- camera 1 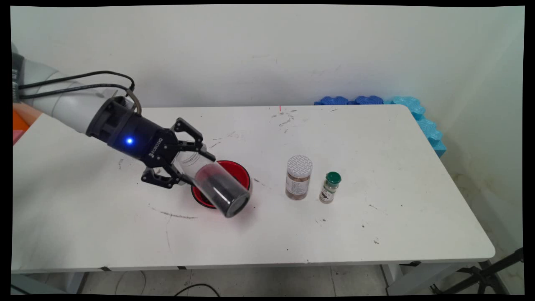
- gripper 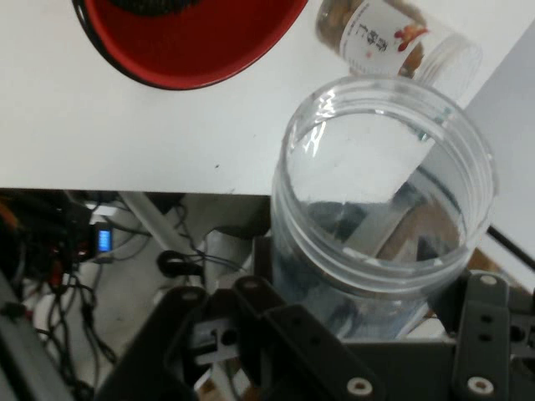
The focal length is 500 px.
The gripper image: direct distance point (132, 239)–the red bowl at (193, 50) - 1.139 metres
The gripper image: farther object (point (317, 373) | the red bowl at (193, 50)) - the red bowl at (193, 50)
